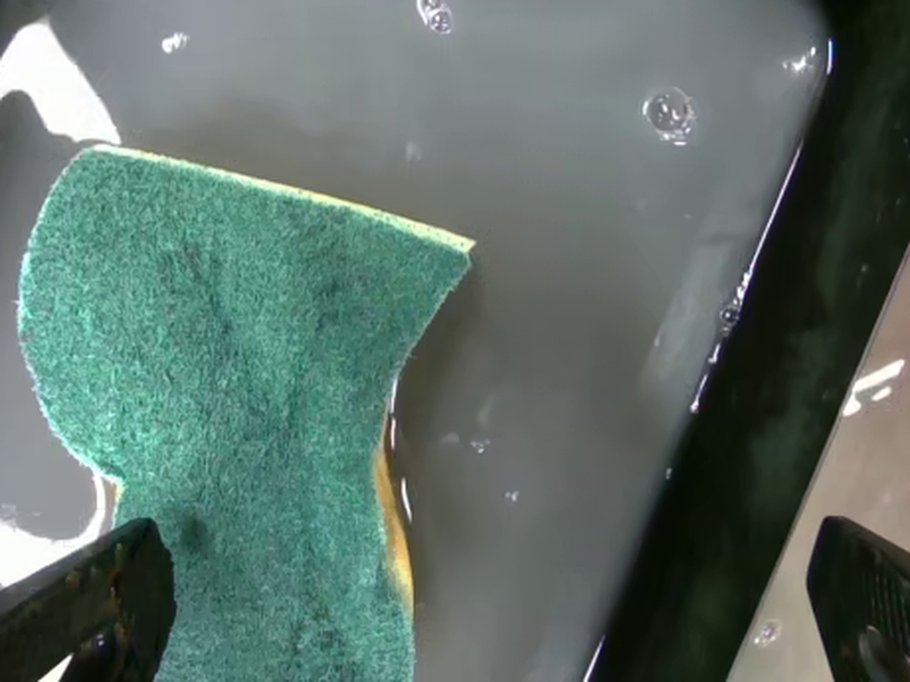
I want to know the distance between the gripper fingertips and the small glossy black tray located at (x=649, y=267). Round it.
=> Approx. 4 in
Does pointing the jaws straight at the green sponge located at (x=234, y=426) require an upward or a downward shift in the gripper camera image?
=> Up
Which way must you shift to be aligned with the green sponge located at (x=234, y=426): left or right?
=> Left
